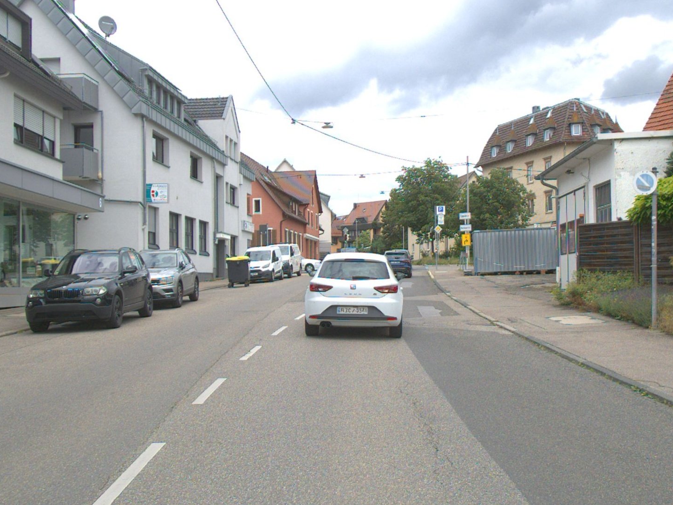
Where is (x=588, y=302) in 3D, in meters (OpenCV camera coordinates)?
(5.84, 1.10, 17.22)

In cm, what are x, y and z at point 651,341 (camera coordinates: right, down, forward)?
(499, 135, 1171)

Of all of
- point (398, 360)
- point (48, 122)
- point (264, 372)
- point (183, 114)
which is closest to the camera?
point (264, 372)

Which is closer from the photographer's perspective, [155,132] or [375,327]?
[375,327]

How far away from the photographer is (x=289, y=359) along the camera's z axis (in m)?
10.6

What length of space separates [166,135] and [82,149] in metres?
4.10

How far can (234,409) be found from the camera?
23.6 feet

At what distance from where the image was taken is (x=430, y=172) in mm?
79657

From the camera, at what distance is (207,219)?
41731 mm

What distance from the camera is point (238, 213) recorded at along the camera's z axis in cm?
4878

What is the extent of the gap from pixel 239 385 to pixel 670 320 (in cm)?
781

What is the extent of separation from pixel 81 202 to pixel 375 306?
14.7 metres

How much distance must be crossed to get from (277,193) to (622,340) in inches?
2225

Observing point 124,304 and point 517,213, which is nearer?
point 124,304

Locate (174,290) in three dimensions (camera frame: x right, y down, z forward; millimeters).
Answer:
(-4479, 1013, 20967)

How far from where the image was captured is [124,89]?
105 feet

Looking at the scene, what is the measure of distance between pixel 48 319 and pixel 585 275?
12364mm

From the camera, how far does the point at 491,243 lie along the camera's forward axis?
3809 centimetres

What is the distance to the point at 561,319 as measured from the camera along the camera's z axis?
15.6 metres

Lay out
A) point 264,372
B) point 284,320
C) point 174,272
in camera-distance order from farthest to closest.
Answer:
1. point 174,272
2. point 284,320
3. point 264,372

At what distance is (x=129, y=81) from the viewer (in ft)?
111

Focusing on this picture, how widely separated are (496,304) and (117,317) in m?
10.2

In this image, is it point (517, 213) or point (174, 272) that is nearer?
point (174, 272)
